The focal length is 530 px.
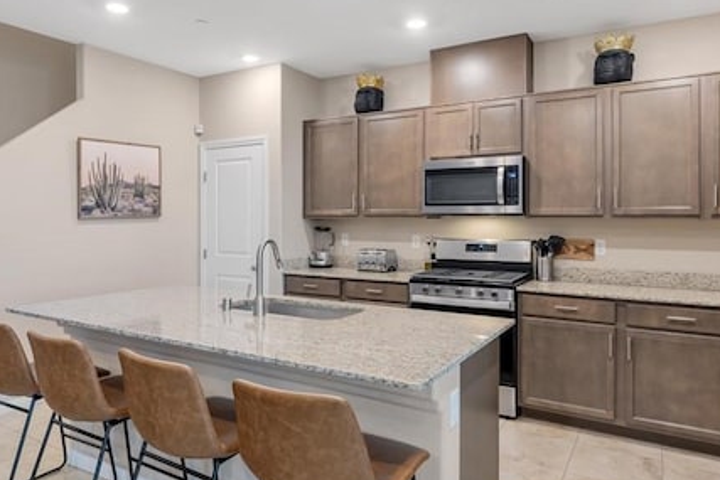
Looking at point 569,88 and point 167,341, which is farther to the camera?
point 569,88

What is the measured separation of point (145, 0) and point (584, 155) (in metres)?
3.13

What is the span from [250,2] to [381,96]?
1.74 m

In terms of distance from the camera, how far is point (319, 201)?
16.1ft

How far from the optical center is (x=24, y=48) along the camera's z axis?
442 centimetres

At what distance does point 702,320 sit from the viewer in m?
3.25

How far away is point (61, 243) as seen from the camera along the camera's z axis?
4.01 metres

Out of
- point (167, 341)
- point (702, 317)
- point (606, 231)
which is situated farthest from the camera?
point (606, 231)

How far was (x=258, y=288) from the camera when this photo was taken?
2494mm

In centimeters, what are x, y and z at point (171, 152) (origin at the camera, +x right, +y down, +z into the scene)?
(-178, -82, 484)

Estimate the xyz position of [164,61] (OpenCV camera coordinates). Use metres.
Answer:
(-1.74, -1.59, 4.54)

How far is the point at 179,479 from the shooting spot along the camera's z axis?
2308mm

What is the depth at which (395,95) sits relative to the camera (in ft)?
16.1

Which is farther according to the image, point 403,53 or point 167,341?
point 403,53

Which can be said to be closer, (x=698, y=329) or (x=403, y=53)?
(x=698, y=329)

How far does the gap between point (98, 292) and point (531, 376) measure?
339cm

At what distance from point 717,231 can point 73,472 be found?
13.9ft

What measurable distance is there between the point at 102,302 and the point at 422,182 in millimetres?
2577

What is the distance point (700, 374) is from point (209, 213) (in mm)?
4020

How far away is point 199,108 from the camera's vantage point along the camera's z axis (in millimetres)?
5117

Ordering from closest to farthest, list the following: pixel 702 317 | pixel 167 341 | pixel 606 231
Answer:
pixel 167 341, pixel 702 317, pixel 606 231

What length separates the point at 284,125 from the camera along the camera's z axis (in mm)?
4675

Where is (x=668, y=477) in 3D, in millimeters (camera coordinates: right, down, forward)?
(1638, 1264, 3053)
